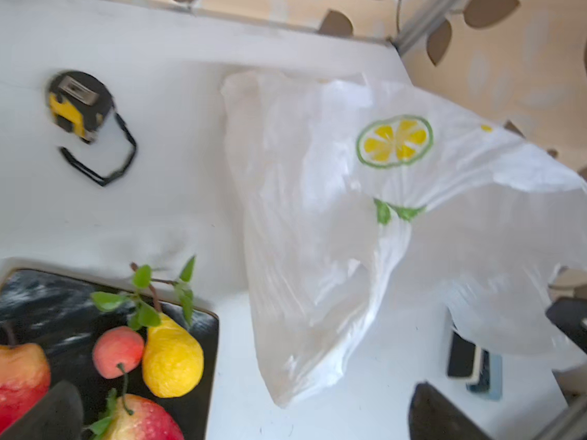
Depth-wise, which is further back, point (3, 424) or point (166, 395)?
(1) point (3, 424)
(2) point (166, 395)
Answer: (2) point (166, 395)
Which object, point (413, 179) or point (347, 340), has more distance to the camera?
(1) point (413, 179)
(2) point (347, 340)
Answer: (1) point (413, 179)
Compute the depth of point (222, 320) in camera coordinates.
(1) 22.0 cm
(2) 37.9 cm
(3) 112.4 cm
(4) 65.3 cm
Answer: (2) 37.9 cm
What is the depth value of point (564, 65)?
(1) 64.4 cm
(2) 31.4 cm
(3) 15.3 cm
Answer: (1) 64.4 cm
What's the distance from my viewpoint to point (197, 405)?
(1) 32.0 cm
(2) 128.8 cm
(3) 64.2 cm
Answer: (1) 32.0 cm
